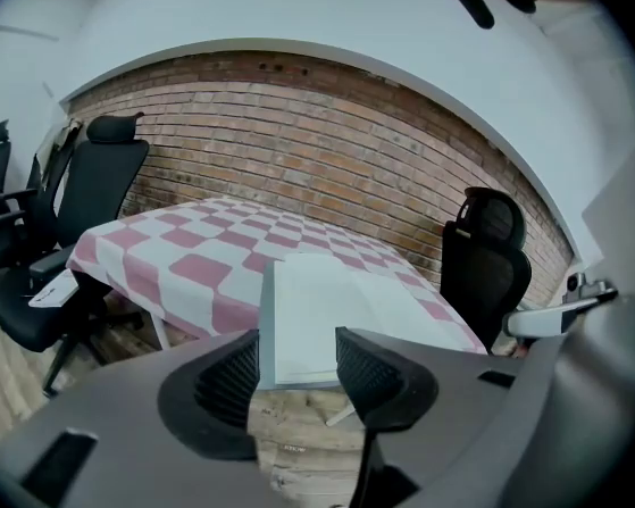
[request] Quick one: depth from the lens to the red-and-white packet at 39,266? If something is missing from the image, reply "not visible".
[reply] not visible
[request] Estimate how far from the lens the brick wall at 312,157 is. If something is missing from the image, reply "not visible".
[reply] 65 centimeters.
